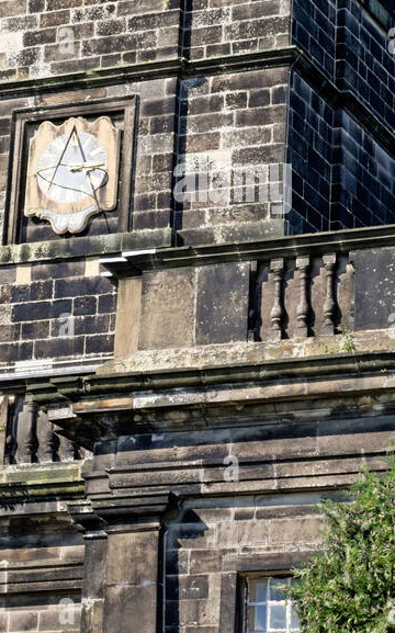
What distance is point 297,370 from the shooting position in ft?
62.5

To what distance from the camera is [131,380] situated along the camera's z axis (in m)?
19.7

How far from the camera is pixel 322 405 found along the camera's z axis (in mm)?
19150

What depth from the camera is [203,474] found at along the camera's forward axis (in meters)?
19.6

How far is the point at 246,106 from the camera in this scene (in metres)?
25.0

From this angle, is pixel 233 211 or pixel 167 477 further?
pixel 233 211

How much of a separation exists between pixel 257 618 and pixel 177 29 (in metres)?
8.65

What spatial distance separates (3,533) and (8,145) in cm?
494

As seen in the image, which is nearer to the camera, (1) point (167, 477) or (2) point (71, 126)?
(1) point (167, 477)

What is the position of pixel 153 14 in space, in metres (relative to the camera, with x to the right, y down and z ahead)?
(-0.52, -3.49, 25.79)

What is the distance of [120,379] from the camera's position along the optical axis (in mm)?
19749

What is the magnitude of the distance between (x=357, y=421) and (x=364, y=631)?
2.66 m

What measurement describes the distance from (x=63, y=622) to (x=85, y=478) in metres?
3.14

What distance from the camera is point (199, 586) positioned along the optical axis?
19.3 m

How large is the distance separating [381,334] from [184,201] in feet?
20.3

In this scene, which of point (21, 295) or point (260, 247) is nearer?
point (260, 247)

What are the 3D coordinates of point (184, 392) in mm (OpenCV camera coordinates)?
(-110, 662, 19635)

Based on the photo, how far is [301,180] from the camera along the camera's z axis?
24915 millimetres

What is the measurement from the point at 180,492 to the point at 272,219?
17.9ft

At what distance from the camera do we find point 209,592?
63.2 feet

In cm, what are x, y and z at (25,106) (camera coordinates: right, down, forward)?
(-201, -246, 2620)
